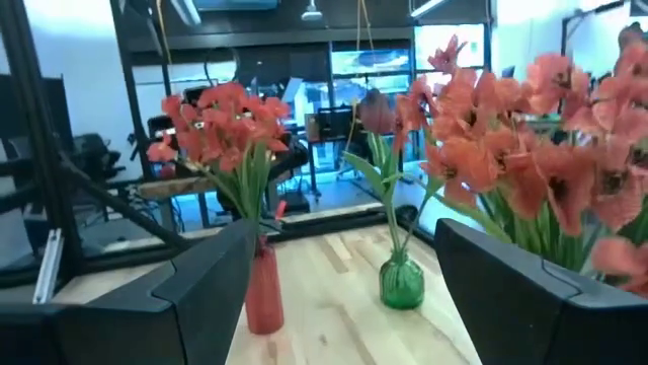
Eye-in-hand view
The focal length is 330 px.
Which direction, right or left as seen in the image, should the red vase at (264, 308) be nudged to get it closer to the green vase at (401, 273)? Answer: right
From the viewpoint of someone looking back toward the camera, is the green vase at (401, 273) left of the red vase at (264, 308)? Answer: yes
